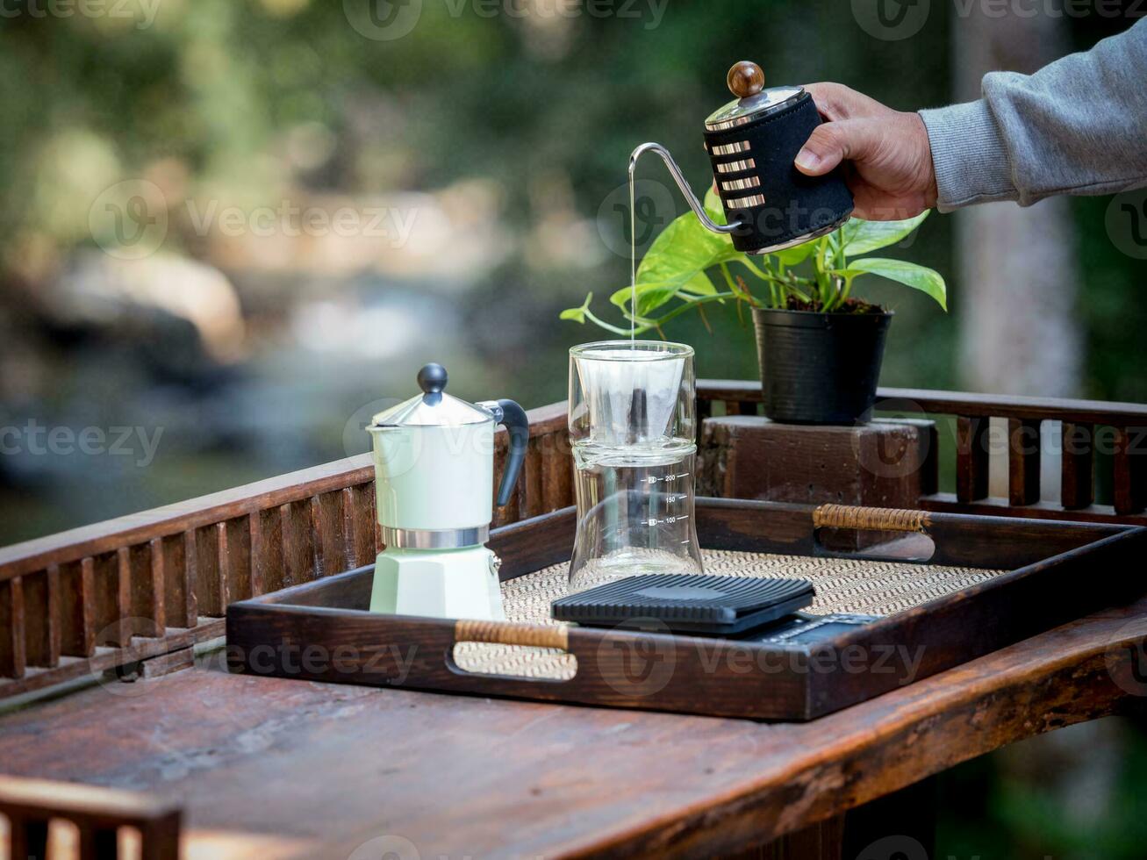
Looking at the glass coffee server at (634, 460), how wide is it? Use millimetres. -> around 80 millimetres
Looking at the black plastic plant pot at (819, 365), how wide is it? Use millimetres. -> around 92 millimetres
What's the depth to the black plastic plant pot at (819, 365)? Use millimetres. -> around 1655 millimetres
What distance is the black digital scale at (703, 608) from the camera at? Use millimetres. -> around 1233 millimetres
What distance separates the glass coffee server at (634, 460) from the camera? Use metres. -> around 1.416 metres
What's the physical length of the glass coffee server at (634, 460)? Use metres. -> around 0.156 metres
